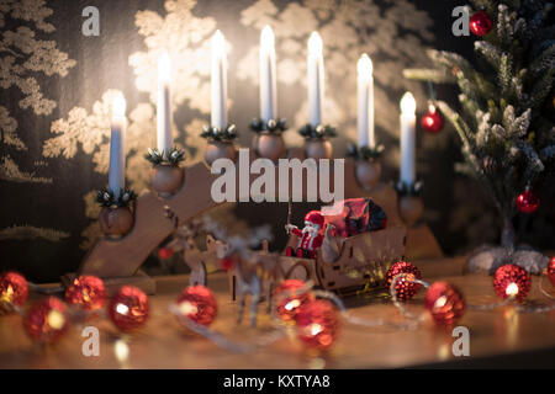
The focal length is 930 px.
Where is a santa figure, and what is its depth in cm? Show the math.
Position in the image: (307, 235)
Opposite edges: (299, 256), (317, 211)
Size in the image = sqrt((317 - 299)^2 + (256 - 211)^2) = 48 px
Real size: about 5.0 cm
Depth = focal length * real size / size in the image = 930 * 5.0 / 48 = 96.9 cm
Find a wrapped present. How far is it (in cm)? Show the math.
Position in the image: (357, 217)
Opposite edges: (326, 221), (385, 214)
Size in the image = sqrt((385 - 326)^2 + (221 - 214)^2) = 59 px
Real size: about 6.2 cm
Depth = focal length * real size / size in the image = 930 * 6.2 / 59 = 97.7 cm
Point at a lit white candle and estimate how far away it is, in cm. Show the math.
Position in the image: (117, 147)
Opposite edges: (116, 196), (120, 95)
Size in the image = sqrt((120 - 116)^2 + (196 - 95)^2) = 101 px
Real size: about 10.7 cm
Depth = focal length * real size / size in the image = 930 * 10.7 / 101 = 98.5 cm
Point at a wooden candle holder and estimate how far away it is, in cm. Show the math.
Position in the image: (200, 200)
Opposite edges: (96, 240), (396, 203)
Size in the image = sqrt((396 - 96)^2 + (240 - 203)^2) = 302 px
Real size: about 32.3 cm
Depth = focal length * real size / size in the image = 930 * 32.3 / 302 = 99.5 cm
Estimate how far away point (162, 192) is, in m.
0.991
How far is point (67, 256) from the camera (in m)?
1.055
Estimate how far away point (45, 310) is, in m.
0.812
